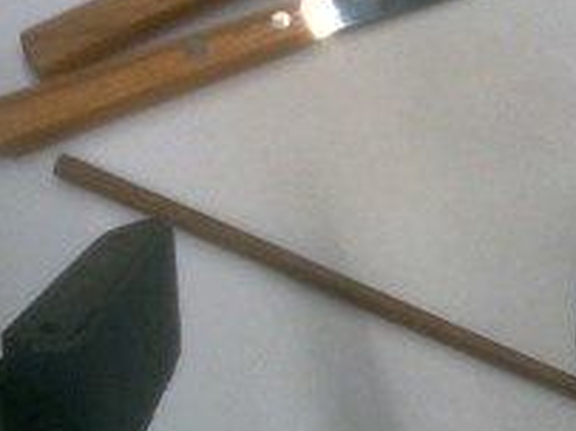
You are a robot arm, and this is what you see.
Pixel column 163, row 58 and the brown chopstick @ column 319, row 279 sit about eight centimetres from each other.
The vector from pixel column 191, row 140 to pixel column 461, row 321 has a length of nine centimetres.
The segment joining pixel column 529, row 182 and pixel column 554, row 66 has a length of four centimetres.
